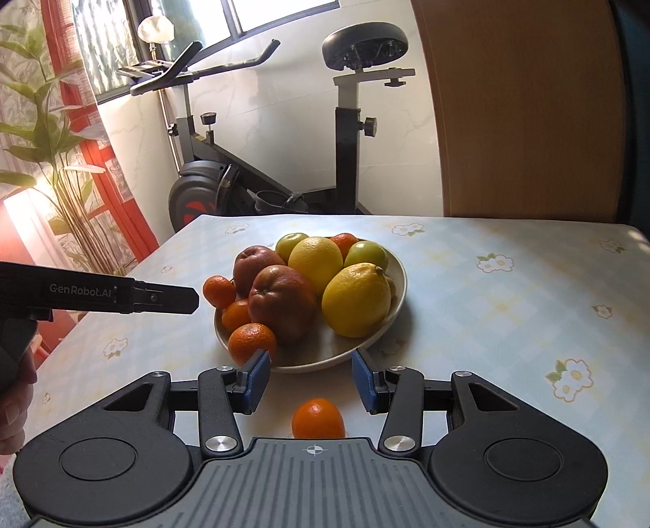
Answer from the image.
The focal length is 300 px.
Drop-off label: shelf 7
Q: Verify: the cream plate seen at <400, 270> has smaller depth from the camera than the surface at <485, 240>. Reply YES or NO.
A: YES.
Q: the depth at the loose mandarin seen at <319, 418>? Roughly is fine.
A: ~18 cm.
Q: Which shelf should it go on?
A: It should go on shelf 7.
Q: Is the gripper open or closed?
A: The gripper is open, with its jaws apart.
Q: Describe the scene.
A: A plate piled with red, yellow, green and orange fruit sits on a table with a pale floral cloth, and one small orange fruit lies off the plate. A gripper reaches in from the bottom, and a hand holds a black device at the left. An exercise bike stands by a pale wall behind the table.
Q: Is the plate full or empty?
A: The plate is full of fruit.
